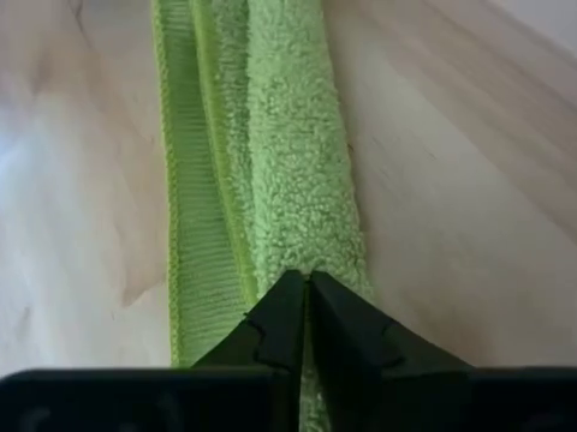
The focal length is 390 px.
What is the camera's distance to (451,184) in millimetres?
117

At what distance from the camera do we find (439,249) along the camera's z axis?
0.115m

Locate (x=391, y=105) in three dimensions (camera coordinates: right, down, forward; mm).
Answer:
(33, -36, 129)

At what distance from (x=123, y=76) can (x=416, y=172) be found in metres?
0.144

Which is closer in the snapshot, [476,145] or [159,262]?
[476,145]

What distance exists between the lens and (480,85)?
0.119m

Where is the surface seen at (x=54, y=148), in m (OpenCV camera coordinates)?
(-0.121, -0.035, 0.195)

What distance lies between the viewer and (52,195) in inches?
7.47

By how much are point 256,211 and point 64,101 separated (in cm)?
15.0

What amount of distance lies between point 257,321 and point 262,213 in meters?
0.044

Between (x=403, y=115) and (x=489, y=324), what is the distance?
2.65 inches

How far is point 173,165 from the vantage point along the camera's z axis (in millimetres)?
132

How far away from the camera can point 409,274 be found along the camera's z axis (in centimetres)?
11.7

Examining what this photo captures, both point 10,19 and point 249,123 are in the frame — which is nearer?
point 249,123

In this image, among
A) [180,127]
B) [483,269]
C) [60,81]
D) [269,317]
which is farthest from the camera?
[60,81]

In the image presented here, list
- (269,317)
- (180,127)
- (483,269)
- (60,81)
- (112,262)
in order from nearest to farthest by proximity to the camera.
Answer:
(269,317), (483,269), (180,127), (112,262), (60,81)

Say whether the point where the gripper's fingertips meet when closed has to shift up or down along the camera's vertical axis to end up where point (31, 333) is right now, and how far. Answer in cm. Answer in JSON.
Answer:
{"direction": "down", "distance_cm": 3.6}

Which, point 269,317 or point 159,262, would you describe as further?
point 159,262

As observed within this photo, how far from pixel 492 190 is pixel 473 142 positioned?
0.016 metres

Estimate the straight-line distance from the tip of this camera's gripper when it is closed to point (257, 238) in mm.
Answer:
20

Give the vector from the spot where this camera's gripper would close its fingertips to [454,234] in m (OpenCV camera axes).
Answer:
(0.043, -0.015, 0.005)

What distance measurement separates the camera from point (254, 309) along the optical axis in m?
0.080

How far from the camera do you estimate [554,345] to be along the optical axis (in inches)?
3.96

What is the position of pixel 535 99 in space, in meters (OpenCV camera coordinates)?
(0.070, -0.033, 0.113)

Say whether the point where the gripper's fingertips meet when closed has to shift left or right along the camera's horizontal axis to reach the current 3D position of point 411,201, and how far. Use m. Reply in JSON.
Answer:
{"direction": "right", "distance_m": 0.033}

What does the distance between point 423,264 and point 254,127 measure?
65mm

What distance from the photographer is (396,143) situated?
0.414ft
